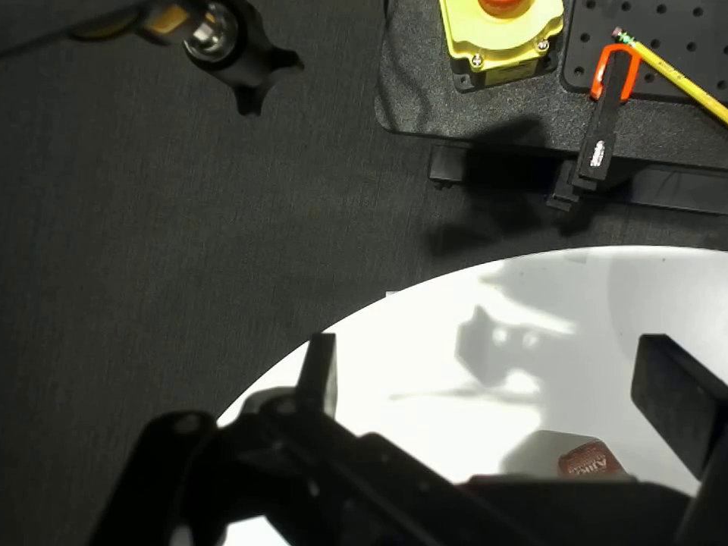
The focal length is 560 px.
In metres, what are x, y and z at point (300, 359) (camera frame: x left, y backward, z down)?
(0.059, -0.517, 0.080)

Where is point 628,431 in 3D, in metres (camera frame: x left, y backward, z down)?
(-0.222, -0.459, 0.134)

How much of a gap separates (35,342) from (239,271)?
1.915 ft

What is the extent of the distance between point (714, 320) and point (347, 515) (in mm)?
455

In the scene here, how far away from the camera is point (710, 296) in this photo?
0.445 meters

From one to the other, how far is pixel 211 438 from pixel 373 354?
40.2cm

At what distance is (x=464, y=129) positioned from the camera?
46.3 centimetres

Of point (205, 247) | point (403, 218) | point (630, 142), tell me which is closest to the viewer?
point (630, 142)

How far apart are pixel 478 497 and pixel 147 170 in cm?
140.5

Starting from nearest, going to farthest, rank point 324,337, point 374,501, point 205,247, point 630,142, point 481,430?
point 374,501, point 324,337, point 630,142, point 481,430, point 205,247

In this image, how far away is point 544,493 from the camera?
9.2cm

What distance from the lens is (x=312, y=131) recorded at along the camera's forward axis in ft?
4.133

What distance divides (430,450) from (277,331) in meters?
0.835

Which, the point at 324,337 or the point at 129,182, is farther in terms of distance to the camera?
the point at 129,182

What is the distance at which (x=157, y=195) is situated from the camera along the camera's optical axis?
134.8 centimetres

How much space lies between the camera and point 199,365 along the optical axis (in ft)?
4.392

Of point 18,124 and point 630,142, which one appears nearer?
point 630,142

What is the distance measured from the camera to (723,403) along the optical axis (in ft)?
0.393

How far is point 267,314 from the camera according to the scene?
1293 millimetres

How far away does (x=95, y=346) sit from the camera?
1.403m

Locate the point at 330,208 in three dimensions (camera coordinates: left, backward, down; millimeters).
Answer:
(76, -1255, -146)

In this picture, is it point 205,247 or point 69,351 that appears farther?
point 69,351

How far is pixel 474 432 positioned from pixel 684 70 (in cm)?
34.1
